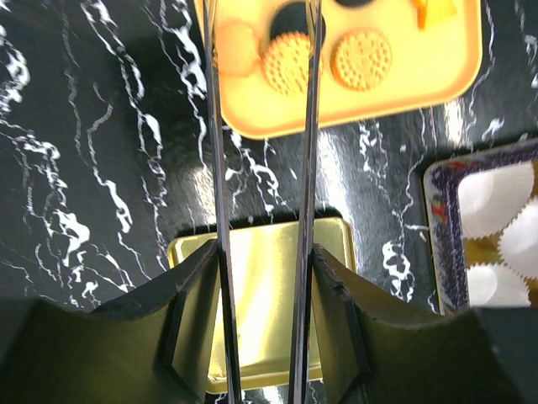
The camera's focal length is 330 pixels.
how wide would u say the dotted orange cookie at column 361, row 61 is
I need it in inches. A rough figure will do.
2
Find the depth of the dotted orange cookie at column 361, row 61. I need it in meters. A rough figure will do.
0.27
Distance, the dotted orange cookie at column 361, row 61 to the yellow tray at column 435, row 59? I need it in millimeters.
67
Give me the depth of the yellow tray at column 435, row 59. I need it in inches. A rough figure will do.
11
